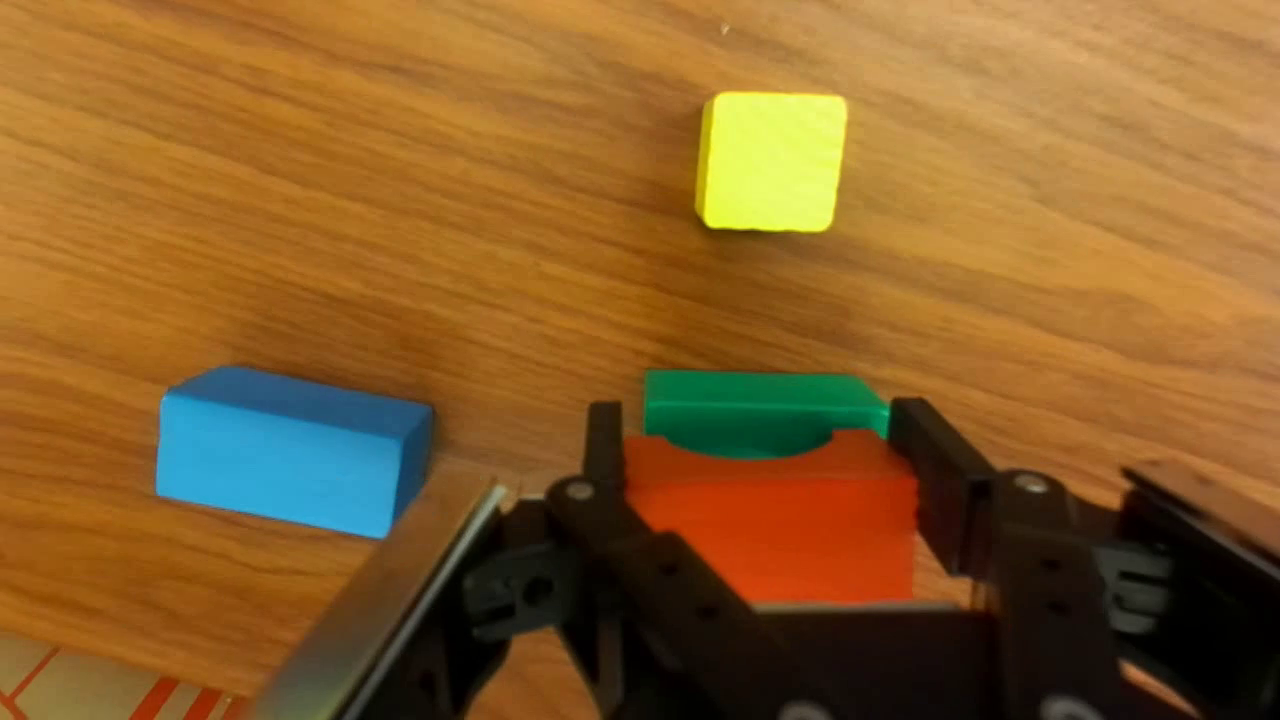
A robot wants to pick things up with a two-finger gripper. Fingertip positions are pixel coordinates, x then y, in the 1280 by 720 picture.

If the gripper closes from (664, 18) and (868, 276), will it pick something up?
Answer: Yes

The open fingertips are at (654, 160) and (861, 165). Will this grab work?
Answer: Yes

